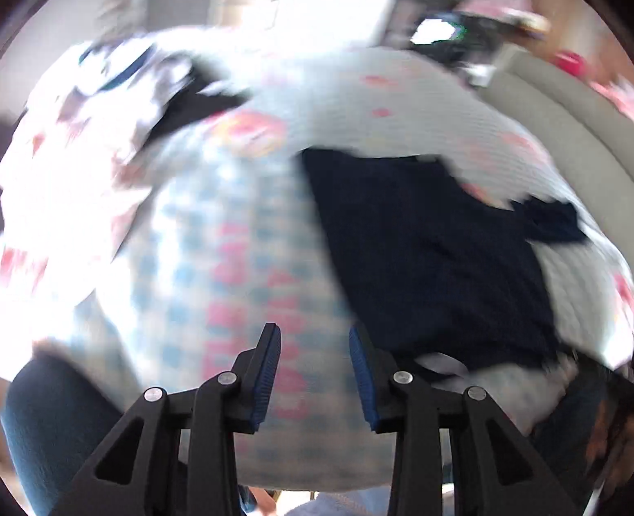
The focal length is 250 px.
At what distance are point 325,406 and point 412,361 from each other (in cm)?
7.2

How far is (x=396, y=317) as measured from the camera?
0.574ft

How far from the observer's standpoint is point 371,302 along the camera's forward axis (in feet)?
0.600

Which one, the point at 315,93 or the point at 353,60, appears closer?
the point at 315,93

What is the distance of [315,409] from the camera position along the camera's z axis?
0.466ft

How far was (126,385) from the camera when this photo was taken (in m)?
0.115

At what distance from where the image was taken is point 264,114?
0.350 meters

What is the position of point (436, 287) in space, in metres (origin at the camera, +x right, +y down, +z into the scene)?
(0.097, 0.023, 0.187)

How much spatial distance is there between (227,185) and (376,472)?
0.282 metres

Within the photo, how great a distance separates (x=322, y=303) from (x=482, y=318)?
5.56 inches

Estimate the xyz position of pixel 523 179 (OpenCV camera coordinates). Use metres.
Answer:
(0.517, -0.200, 0.453)

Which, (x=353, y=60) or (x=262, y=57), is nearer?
(x=262, y=57)

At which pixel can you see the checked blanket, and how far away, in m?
(237, 255), 0.190 m

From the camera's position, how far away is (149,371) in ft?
0.405

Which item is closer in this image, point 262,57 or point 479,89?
point 262,57

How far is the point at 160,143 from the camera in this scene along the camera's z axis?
259 millimetres

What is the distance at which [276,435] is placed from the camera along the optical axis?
0.127 meters

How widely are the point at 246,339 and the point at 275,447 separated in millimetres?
74
